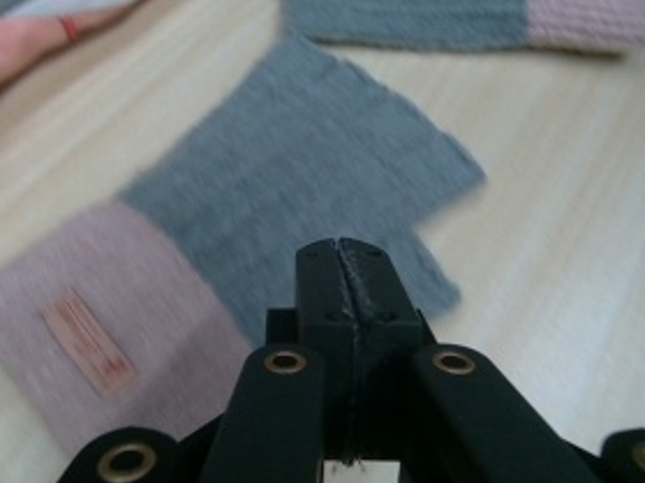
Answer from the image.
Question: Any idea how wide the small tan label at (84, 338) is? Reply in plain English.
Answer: 1.2 centimeters

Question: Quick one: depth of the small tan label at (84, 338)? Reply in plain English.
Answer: That's 15.1 centimeters.

